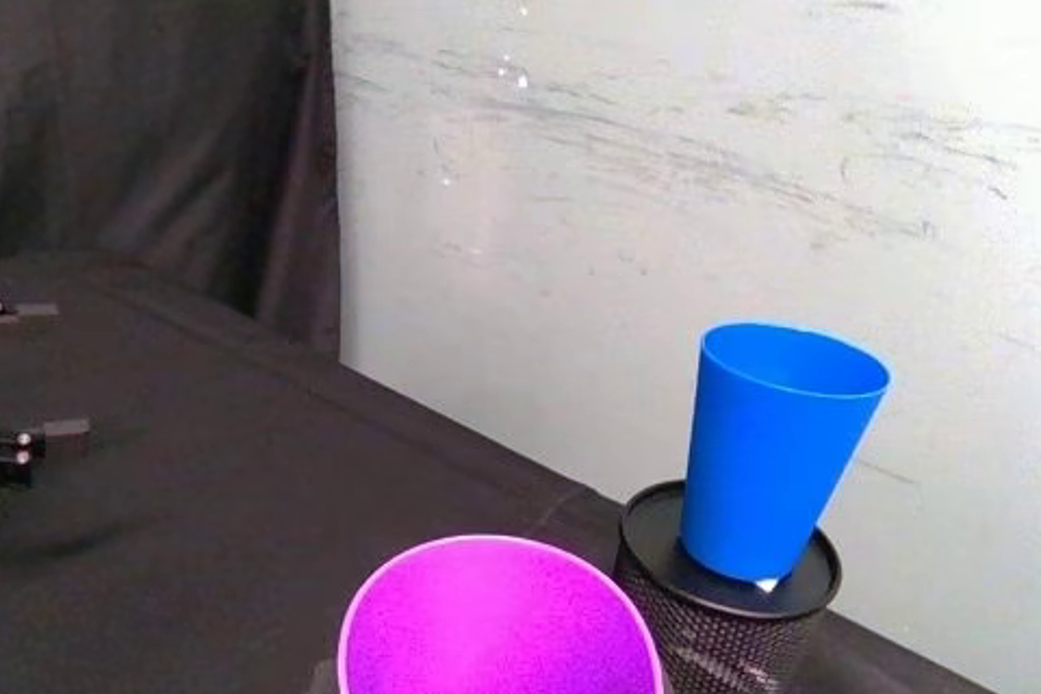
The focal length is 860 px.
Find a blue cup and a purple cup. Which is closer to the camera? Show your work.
Blue cup: pixel (786, 393), depth ≈ 27.2 cm
Purple cup: pixel (506, 643), depth ≈ 16.8 cm
Comparison: 16.8 < 27.2
Closer: purple cup
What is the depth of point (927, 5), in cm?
55.5
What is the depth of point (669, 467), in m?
0.815
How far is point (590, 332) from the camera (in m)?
0.831
